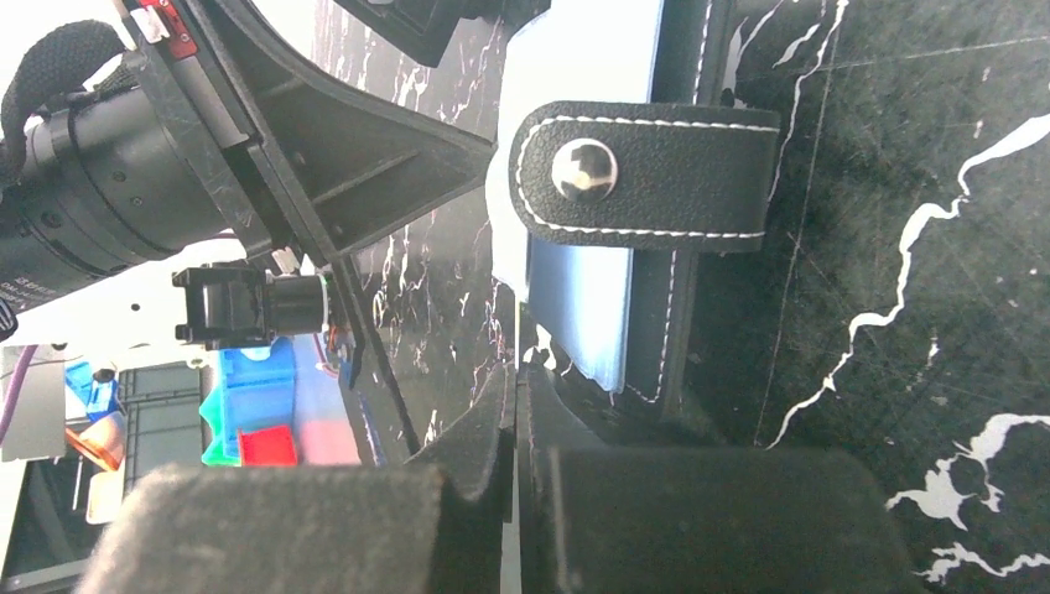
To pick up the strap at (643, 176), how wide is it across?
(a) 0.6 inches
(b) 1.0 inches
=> b
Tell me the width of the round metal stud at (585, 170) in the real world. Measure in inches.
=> 0.5 inches
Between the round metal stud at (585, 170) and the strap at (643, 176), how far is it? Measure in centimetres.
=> 1.1 centimetres
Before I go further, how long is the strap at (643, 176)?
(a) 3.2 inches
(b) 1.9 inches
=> b
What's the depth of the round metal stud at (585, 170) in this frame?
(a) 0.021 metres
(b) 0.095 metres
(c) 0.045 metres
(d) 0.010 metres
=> b
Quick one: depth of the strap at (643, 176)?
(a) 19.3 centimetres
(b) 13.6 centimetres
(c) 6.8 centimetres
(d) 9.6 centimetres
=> d
